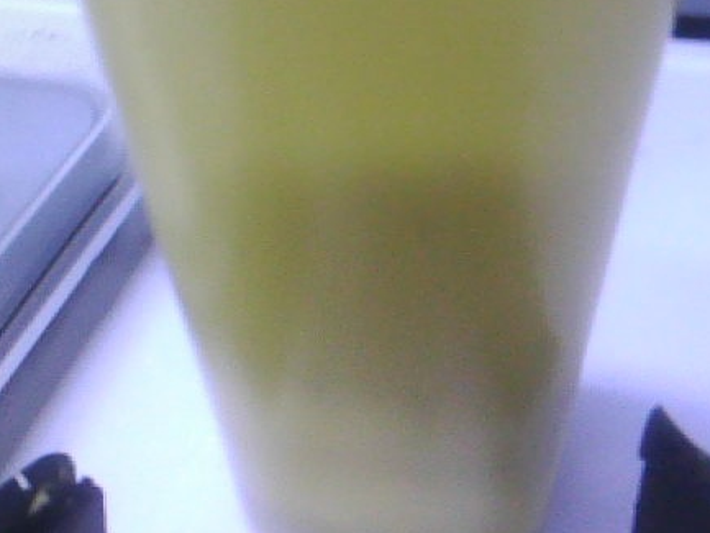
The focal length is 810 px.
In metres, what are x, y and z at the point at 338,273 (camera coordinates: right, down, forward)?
(-0.002, 0.001, 0.083)

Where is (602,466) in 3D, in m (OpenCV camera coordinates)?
(0.051, 0.041, 0.167)

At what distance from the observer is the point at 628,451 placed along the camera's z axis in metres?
0.170

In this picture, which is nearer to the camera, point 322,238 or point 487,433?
point 322,238

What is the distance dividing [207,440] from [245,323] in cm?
8.8

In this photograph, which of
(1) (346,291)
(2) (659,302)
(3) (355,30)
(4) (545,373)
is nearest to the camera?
(3) (355,30)

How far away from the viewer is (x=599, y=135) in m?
0.081

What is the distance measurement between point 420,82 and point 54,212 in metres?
0.138

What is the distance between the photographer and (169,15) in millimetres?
67

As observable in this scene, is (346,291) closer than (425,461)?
Yes

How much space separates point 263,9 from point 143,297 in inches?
6.17

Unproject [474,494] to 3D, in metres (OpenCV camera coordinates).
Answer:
(0.017, 0.033, 0.117)

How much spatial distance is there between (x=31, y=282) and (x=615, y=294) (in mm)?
139

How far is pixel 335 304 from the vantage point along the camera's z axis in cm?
8.6

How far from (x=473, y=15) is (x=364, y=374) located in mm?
45

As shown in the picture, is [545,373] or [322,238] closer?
[322,238]

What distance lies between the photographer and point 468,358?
94mm

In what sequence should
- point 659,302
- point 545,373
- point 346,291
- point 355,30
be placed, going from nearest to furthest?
1. point 355,30
2. point 346,291
3. point 545,373
4. point 659,302

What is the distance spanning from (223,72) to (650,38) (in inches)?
1.71

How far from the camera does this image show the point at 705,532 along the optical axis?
9.4cm

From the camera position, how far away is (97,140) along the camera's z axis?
20.2 cm

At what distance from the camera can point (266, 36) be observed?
0.065 meters

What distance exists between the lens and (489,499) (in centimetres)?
12.0
